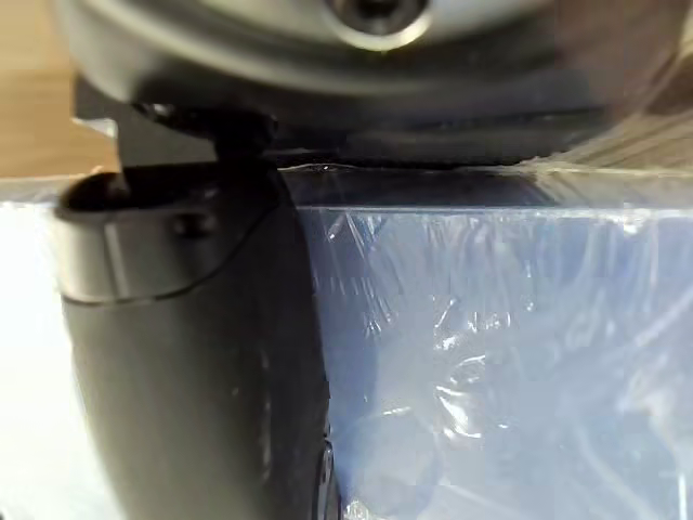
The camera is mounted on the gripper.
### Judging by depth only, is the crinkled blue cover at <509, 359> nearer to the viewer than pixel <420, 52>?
no

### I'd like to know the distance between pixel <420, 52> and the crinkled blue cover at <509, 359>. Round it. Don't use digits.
eight centimetres

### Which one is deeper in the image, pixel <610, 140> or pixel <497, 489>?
pixel <497, 489>

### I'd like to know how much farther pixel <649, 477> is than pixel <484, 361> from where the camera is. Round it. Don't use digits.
six centimetres

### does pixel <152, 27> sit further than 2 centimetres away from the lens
yes

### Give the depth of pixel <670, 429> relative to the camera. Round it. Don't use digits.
fourteen centimetres

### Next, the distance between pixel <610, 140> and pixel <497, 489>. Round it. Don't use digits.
eleven centimetres

